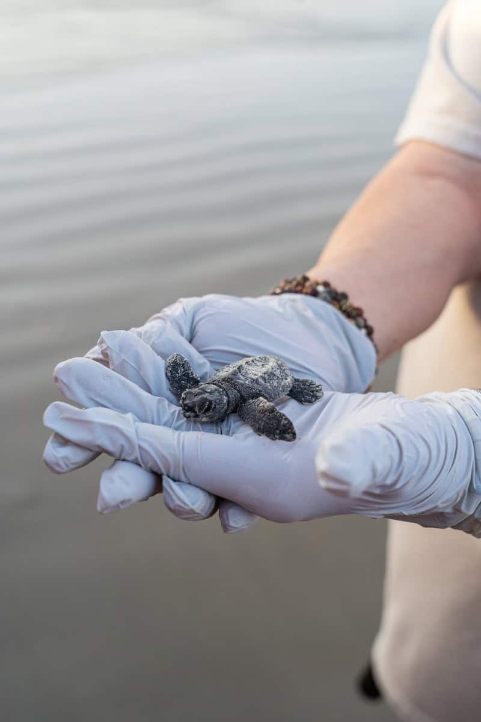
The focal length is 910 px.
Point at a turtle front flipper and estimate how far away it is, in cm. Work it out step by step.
Position in the image: (267, 419)
Endpoints: (241, 404), (295, 437)
Apparent size = sqrt((295 - 241)**2 + (437 - 404)**2) = 63 px
True size ~ 3.0 cm
Distance = focal length * true size / apparent size = 910 * 3.0 / 63 = 43.3 cm
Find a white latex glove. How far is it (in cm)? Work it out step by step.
Position in the image: (205, 354)
Endpoints: (53, 470), (332, 308)
Apparent size = sqrt((332 - 53)**2 + (470 - 308)**2) = 323 px
True size ~ 17.8 cm
Distance = focal length * true size / apparent size = 910 * 17.8 / 323 = 50.1 cm
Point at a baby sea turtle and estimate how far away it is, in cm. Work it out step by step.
Position in the image: (242, 393)
Endpoints: (169, 382), (317, 400)
Apparent size = sqrt((317 - 169)**2 + (400 - 382)**2) = 149 px
True size ~ 7.2 cm
Distance = focal length * true size / apparent size = 910 * 7.2 / 149 = 44.0 cm
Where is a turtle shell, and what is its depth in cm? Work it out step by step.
Position in the image: (256, 378)
Endpoints: (212, 376), (293, 379)
Apparent size = sqrt((293 - 212)**2 + (379 - 376)**2) = 81 px
True size ~ 4.0 cm
Distance = focal length * true size / apparent size = 910 * 4.0 / 81 = 44.9 cm
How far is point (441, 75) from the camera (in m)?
0.601
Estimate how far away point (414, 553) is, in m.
0.617
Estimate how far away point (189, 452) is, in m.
0.426
